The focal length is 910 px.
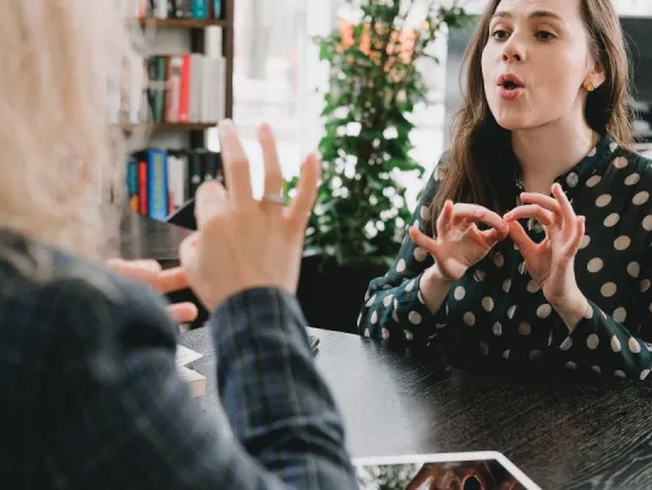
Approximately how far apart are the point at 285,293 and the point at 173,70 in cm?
343

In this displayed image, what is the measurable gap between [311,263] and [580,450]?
8.96 feet

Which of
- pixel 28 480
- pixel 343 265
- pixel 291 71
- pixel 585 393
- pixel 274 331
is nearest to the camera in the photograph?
pixel 28 480

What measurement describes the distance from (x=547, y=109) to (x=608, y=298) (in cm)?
39

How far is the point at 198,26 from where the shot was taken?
13.3ft

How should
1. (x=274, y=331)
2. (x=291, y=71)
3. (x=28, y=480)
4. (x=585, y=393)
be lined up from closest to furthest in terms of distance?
(x=28, y=480) → (x=274, y=331) → (x=585, y=393) → (x=291, y=71)

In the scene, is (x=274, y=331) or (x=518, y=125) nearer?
(x=274, y=331)

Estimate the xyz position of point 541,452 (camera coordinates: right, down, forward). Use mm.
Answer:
(278, 268, 1181)

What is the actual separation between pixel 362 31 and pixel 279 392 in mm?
3166

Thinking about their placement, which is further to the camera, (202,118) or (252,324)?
(202,118)

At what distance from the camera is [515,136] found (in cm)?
193

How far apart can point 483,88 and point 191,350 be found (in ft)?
3.00

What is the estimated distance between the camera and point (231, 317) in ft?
2.40

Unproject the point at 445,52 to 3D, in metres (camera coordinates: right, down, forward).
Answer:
(0.58, -0.93, 4.42)

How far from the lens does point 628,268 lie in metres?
1.76

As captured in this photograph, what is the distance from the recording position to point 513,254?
5.97 ft

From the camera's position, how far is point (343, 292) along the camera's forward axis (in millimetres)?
3893

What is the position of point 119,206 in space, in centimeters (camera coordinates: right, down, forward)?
(-26, -5, 114)

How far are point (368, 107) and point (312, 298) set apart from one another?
843mm

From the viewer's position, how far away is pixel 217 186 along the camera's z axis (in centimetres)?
79

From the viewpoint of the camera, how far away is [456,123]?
204 centimetres

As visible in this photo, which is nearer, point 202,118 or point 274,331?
point 274,331

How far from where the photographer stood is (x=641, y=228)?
1766 mm
